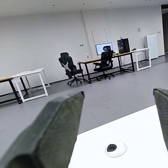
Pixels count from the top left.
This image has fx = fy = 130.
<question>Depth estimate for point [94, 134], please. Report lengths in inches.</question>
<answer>16.9</answer>
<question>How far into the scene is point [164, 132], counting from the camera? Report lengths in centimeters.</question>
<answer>7.6</answer>
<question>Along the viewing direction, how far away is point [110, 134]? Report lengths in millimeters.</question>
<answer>411</answer>
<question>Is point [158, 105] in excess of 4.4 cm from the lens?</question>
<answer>Yes</answer>
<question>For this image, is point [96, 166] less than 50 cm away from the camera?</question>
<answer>Yes</answer>
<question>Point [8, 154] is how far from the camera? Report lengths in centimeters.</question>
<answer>5.4</answer>
